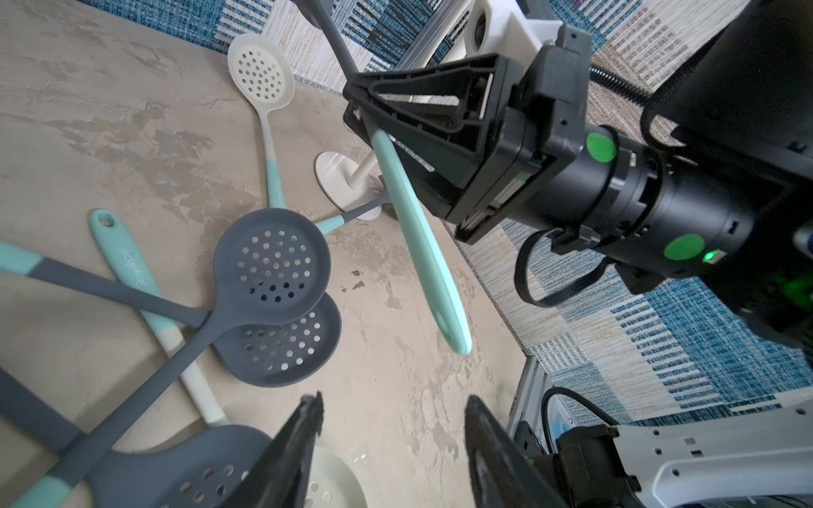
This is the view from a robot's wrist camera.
> left or right to line up w/ the teal handle near (111,233)? Answer in a sentence.
With respect to the fingers, the teal handle near (111,233) is located on the left.
> How much does the wrist need to advance for the fingertips to be even with the teal handle near (111,233)? Answer in a sentence.
Only counting the approach direction, the teal handle near (111,233) is forward of the fingertip plane by 140 mm.
